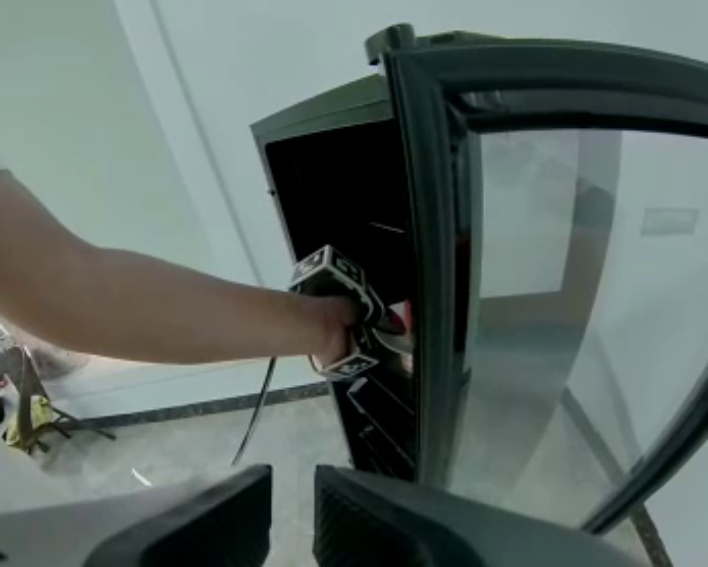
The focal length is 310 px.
If you measured straight from the point at [423, 276] to the point at [215, 188] with a ruler, what would you get in centimetres?
Approximately 85.2cm
I need to know which of the point at [215, 188] and the point at [249, 341] is farther from the camera.
The point at [215, 188]
Measure the straight-line distance from the point at [427, 308] to the point at [184, 439]. In centimetres, please.
Approximately 145.4cm
Depth estimate for the point at [68, 392], please. In centimetres, please.
Approximately 111.0cm
